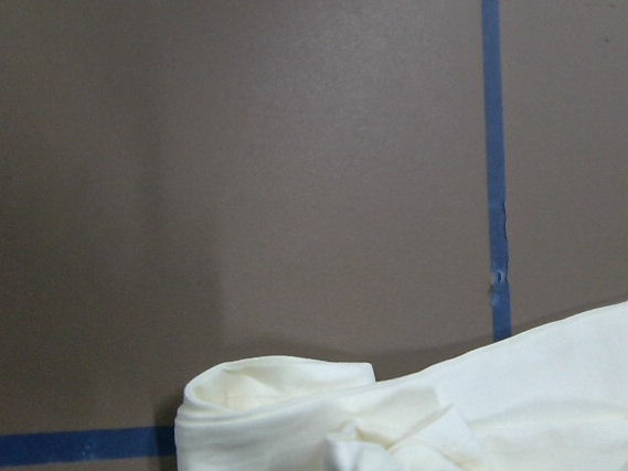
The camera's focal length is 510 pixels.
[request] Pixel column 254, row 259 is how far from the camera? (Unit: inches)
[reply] Maybe 7.7 in.
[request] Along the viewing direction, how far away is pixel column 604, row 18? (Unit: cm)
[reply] Pixel column 604, row 18 sits about 27.4 cm away.
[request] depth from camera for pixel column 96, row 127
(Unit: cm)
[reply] 18.0 cm or so.
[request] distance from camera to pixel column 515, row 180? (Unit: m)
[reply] Somewhere near 0.240 m.
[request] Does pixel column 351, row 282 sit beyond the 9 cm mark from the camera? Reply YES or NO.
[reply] YES.
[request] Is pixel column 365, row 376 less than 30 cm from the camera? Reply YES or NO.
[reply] YES.
